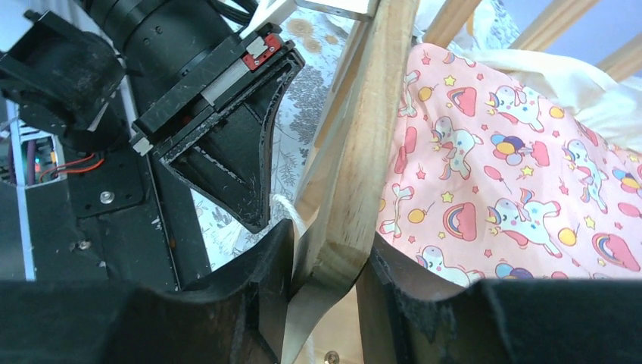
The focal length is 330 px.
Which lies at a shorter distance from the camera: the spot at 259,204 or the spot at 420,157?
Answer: spot at 259,204
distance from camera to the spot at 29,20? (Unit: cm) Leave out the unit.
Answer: 26.1
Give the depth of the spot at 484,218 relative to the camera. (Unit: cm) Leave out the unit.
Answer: 29.7
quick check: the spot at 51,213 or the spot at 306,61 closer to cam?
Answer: spot at 51,213
